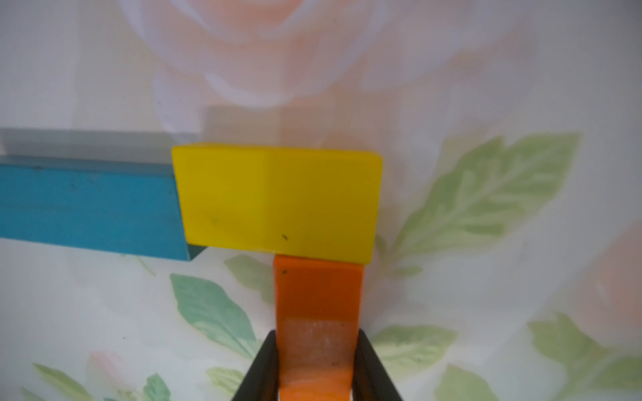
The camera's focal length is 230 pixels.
fingertips → the short yellow block located at (278, 197) ... 62mm
fingertip distance (the blue block located at (91, 204)) ... 94mm
